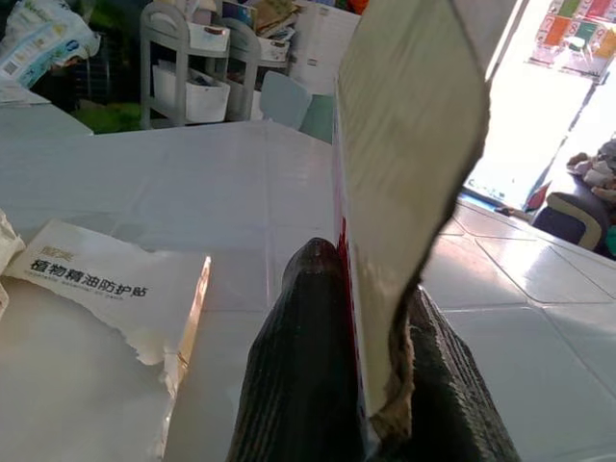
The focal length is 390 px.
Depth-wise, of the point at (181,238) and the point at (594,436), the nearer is the point at (594,436).
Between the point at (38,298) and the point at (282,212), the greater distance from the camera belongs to the point at (282,212).
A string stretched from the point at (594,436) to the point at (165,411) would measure 22.2 centimeters.
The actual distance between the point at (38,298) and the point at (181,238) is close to 10.6 centimeters.
